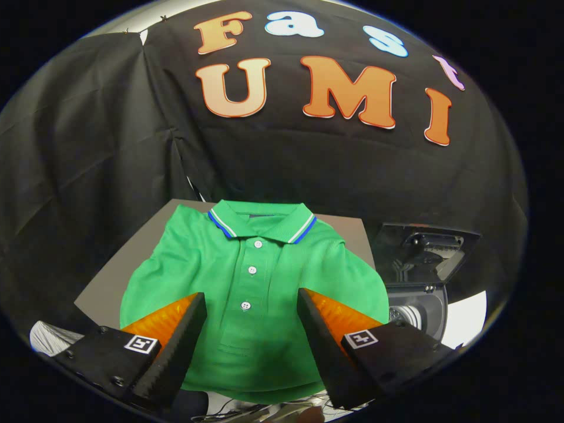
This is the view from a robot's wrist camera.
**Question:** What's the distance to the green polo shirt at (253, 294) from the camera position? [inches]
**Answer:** Measured from the camera, the green polo shirt at (253, 294) is 7.1 in away.

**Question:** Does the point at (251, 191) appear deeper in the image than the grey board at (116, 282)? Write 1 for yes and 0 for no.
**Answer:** 1

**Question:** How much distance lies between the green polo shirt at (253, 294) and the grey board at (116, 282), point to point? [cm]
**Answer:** Measured point to point, the green polo shirt at (253, 294) and the grey board at (116, 282) are 20.6 cm apart.

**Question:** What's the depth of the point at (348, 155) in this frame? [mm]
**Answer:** The point at (348, 155) has a depth from the camera of 776 mm.

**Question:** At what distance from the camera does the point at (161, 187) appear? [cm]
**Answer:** In camera coordinates, the point at (161, 187) has a depth of 80.6 cm.

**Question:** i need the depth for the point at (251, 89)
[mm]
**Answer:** The camera sees the point at (251, 89) at a depth of 648 mm.

